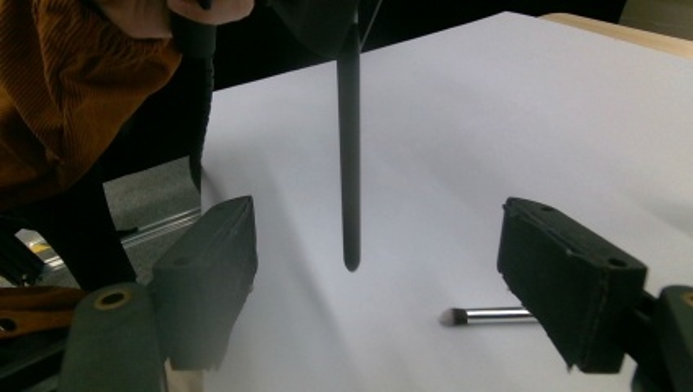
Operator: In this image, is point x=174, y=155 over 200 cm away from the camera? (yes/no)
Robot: No.
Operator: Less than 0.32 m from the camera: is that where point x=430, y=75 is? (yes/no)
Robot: No.
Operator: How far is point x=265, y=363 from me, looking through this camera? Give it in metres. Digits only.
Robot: 0.191
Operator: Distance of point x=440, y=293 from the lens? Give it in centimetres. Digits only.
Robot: 20.5
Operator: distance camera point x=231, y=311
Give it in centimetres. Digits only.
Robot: 8.3
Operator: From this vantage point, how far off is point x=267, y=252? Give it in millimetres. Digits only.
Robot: 253
